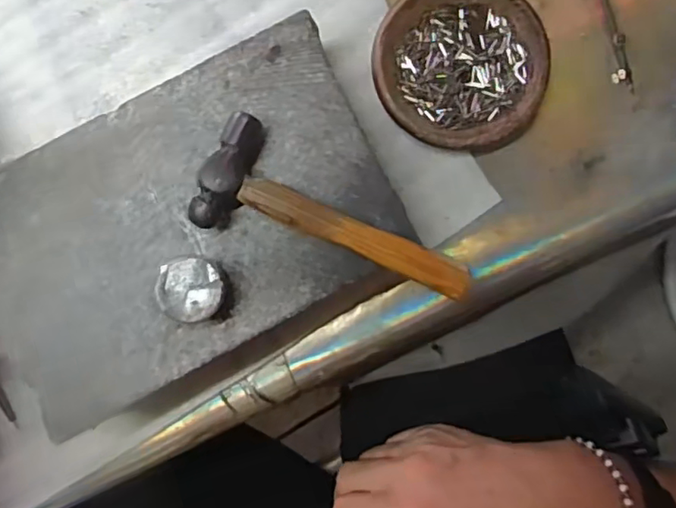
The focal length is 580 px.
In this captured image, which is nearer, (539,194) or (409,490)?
(409,490)

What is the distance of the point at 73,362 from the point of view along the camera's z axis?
318 mm

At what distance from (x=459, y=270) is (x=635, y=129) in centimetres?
17.9

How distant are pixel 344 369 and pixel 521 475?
123mm

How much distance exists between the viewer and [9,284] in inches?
12.36

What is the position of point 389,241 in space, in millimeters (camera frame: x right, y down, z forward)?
(28, -7, 319)

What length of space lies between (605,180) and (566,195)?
30mm

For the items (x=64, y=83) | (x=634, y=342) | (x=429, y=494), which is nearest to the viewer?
(x=429, y=494)

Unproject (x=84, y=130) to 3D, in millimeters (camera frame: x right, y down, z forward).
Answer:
(-143, -70, 318)

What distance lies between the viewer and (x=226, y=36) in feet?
1.248

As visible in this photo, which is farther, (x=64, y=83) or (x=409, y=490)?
(x=64, y=83)

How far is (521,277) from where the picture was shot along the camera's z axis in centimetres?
39.5

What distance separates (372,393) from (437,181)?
247mm

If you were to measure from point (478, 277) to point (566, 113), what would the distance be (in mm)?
125

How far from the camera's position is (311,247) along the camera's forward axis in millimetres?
326

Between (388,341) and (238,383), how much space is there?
10.1 cm

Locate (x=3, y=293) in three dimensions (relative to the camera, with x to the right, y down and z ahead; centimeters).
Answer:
(-18.4, 2.2, 31.3)

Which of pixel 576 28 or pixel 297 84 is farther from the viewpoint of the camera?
pixel 576 28

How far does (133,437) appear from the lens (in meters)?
0.372

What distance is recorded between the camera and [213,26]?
381 millimetres

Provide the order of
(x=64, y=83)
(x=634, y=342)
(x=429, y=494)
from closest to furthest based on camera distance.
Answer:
1. (x=429, y=494)
2. (x=64, y=83)
3. (x=634, y=342)

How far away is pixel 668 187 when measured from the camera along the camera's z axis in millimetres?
404

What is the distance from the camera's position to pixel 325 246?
1.072 feet
